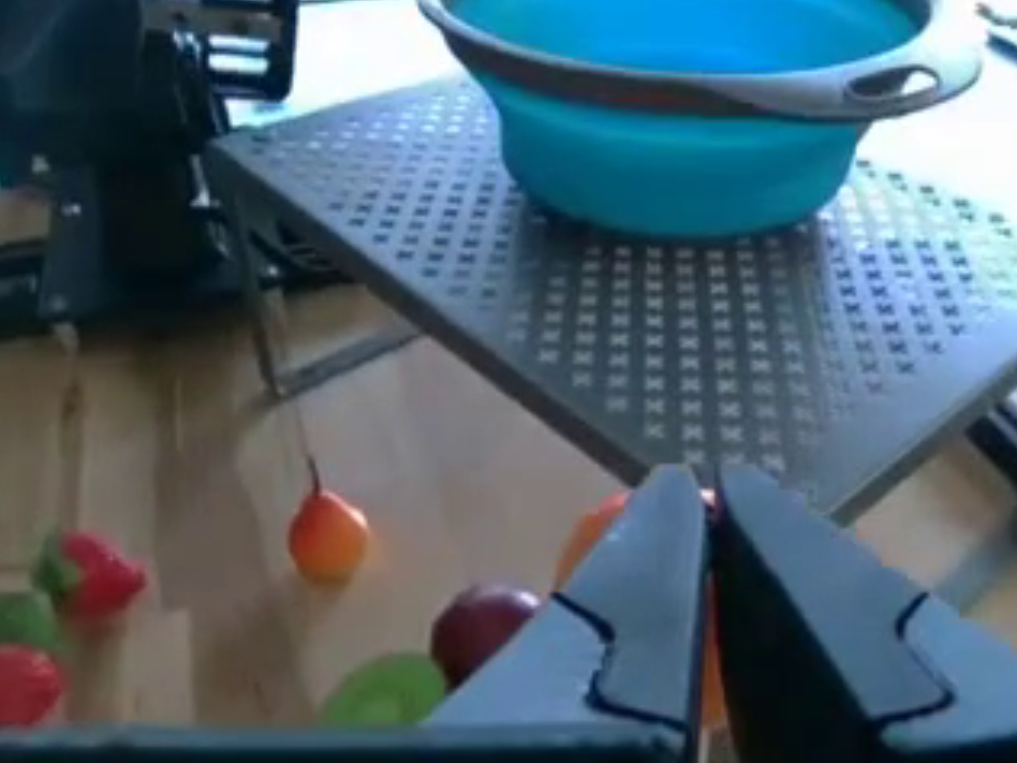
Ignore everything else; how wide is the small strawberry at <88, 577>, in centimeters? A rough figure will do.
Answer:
4
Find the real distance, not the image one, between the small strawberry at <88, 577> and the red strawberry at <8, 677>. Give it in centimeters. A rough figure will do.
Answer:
5
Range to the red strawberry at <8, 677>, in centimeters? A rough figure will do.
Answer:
35
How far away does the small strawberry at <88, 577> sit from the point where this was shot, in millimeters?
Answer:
394
